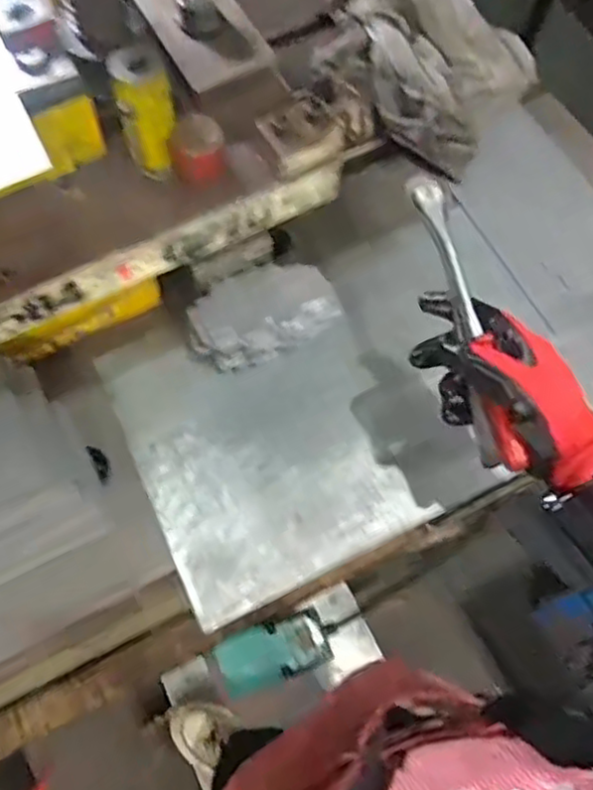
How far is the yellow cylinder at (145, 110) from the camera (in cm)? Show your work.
Endpoints: (128, 46), (164, 178)
Physical span ≈ 10.6 cm
Span in pixels = √((164 - 128)² + (178 - 46)²) = 137 px
Focal length ≈ 670 px
Distance from the camera = focal length × physical span / span in pixels = 670 × 10.6 / 137 = 51.8 cm
